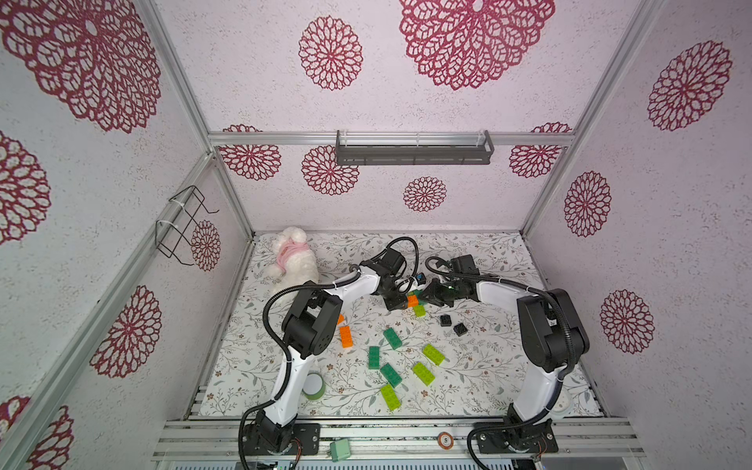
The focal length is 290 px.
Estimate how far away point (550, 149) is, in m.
1.000
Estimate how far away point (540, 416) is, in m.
0.625
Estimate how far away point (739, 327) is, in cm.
54.6
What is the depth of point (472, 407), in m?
0.807
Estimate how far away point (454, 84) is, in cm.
83.6
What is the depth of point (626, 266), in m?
0.796
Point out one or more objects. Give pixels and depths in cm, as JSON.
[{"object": "lime lego brick", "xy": [425, 374], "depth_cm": 84.9}, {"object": "black wire basket", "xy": [167, 236], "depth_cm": 73.6}, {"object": "black small lego", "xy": [460, 329], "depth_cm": 94.1}, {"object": "green connector block", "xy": [341, 446], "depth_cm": 73.2}, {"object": "orange lego brick", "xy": [347, 342], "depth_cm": 91.6}, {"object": "lime lego brick", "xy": [390, 397], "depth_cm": 80.8}]
